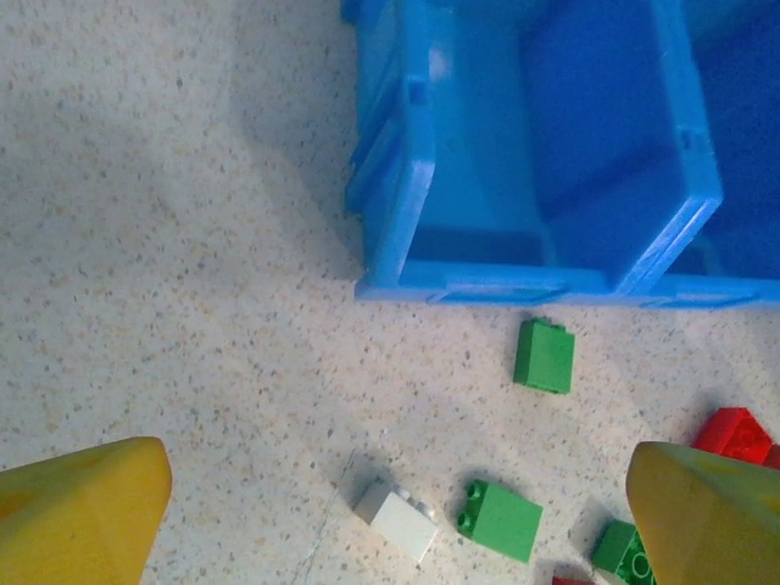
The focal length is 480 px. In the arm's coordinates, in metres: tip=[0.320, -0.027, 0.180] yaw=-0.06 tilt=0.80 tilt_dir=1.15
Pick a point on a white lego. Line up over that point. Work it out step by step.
White lego: at (402, 518)
Spot straight below the gripper: (287, 437)
Gap right in the image ≈ 0.052 m
Gap up in the image ≈ -0.037 m
Image right, in the arm's axes = (cos(yaw), sin(yaw)) = (cos(-0.06), sin(-0.06)) = (0.998, -0.060)
Image up, in the arm's axes = (-sin(yaw), cos(yaw)) = (0.060, 0.998)
Move = gap right * image right + gap up * image up = 0.052 * (0.998, -0.060) + (-0.037) * (0.060, 0.998) = (0.050, -0.040) m
New position = tip + move = (0.320, -0.027) + (0.050, -0.040) = (0.370, -0.067) m
Length of the move = sqrt(0.050^2 + (-0.040)^2) = 0.064 m
Lined up before the move (within 0.02 m)? 0.064 >= 0.02, so no
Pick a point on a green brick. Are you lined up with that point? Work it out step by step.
Green brick: at (618, 555)
Spot straight below the gripper: (287, 437)
Gap right in the image ≈ 0.193 m
Gap up in the image ≈ -0.069 m
Image right, in the arm's axes = (cos(yaw), sin(yaw)) = (cos(-0.06), sin(-0.06)) = (0.998, -0.060)
Image up, in the arm's axes = (-sin(yaw), cos(yaw)) = (0.060, 0.998)
Move = gap right * image right + gap up * image up = 0.193 * (0.998, -0.060) + (-0.069) * (0.060, 0.998) = (0.188, -0.080) m
New position = tip + move = (0.320, -0.027) + (0.188, -0.080) = (0.508, -0.107) m
Length of the move = sqrt(0.188^2 + (-0.080)^2) = 0.204 m
Lined up (within 0.02 m)? 0.204 >= 0.02, so no
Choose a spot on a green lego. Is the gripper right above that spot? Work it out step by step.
Green lego: at (496, 518)
Spot straight below the gripper: (287, 437)
Gap right in the image ≈ 0.114 m
Gap up in the image ≈ -0.043 m
Image right, in the arm's axes = (cos(yaw), sin(yaw)) = (cos(-0.06), sin(-0.06)) = (0.998, -0.060)
Image up, in the arm's axes = (-sin(yaw), cos(yaw)) = (0.060, 0.998)
Move = gap right * image right + gap up * image up = 0.114 * (0.998, -0.060) + (-0.043) * (0.060, 0.998) = (0.111, -0.050) m
New position = tip + move = (0.320, -0.027) + (0.111, -0.050) = (0.431, -0.077) m
Length of the move = sqrt(0.111^2 + (-0.050)^2) = 0.122 m
Lined up (within 0.02 m)? 0.122 >= 0.02, so no
